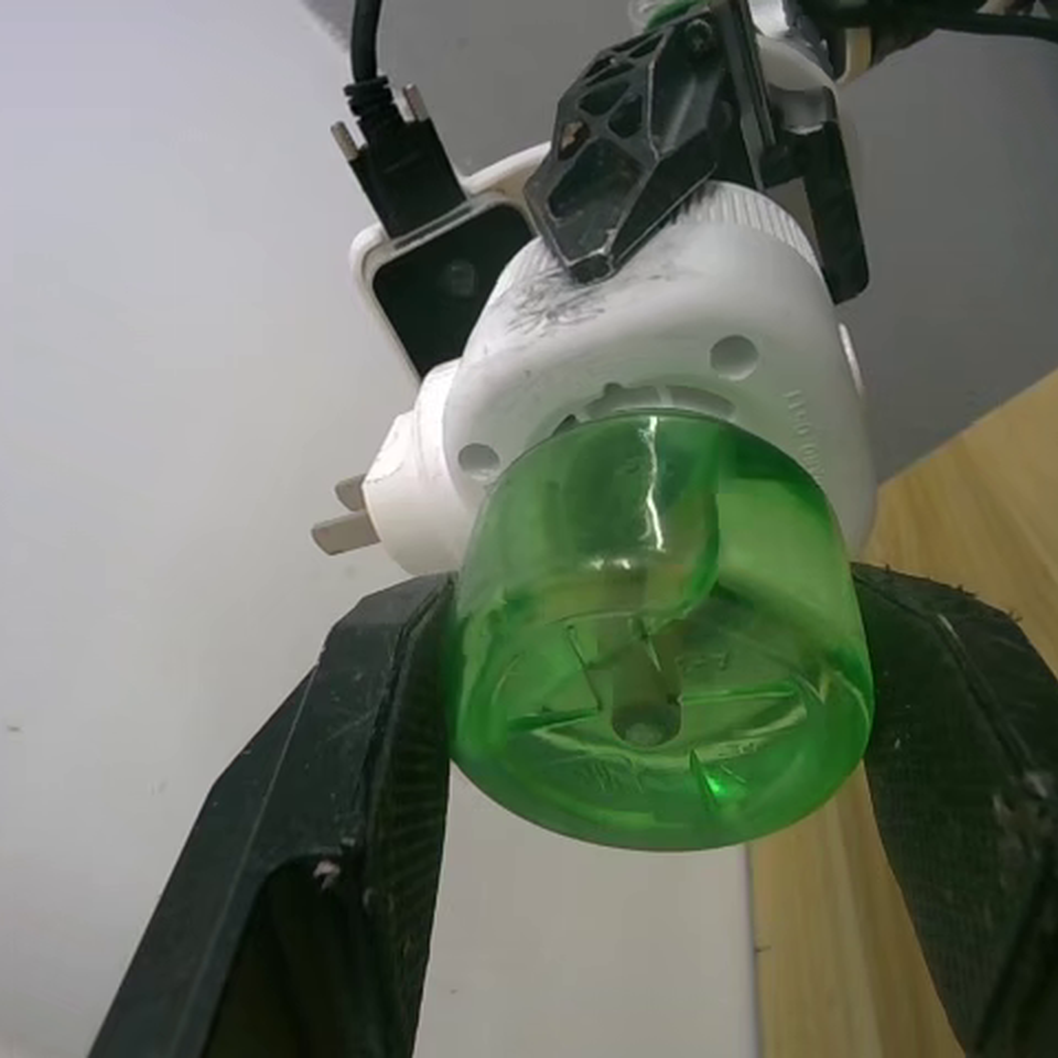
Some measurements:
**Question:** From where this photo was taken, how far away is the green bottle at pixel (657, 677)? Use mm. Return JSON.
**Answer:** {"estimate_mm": 83}

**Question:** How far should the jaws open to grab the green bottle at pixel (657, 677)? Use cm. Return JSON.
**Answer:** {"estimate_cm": 3.8}

